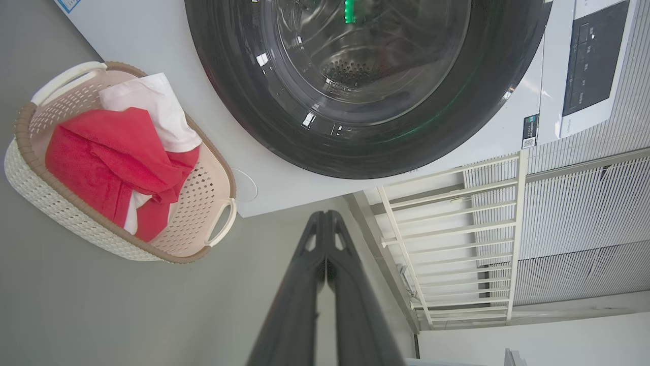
between the point at (589,257) and the point at (192,354) which is further from camera
Answer:
The point at (589,257).
How far away does the point at (265,112) sit from the point where this was shot? Roughly is fine. Say it as you would aloud.
Answer:
Eighteen inches.
Which one is farther, camera-wise: the point at (394,275) or the point at (74,341)?
Answer:
The point at (394,275).
please estimate depth for the point at (113,171)
Roughly is fine. Say it as you would aloud.
Answer:
Fourteen inches.
The point at (545,275) is how far from the camera? Roughly is fine. Say it as you would aloud.
Answer:
Seventy-three inches.
Straight-line distance, the point at (265,112) to the point at (113,171)? Roughly is fine. Say it as you would aloud.
Answer:
Ten inches.
